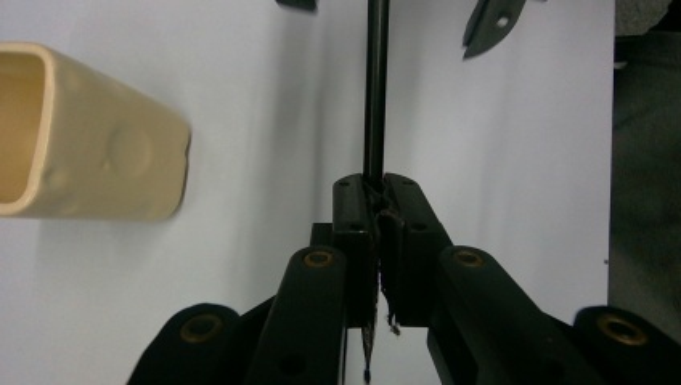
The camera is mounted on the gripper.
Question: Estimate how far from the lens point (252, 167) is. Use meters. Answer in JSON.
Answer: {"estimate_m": 0.255}

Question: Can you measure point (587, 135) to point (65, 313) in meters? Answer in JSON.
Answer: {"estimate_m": 0.400}

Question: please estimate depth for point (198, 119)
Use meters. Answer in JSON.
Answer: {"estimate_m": 0.267}

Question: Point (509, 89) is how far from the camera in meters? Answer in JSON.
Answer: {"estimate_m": 0.228}

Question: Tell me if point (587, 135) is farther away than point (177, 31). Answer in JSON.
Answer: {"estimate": false}

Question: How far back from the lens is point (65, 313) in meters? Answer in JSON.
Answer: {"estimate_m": 0.274}

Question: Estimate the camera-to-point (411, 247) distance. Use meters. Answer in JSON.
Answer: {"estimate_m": 0.076}

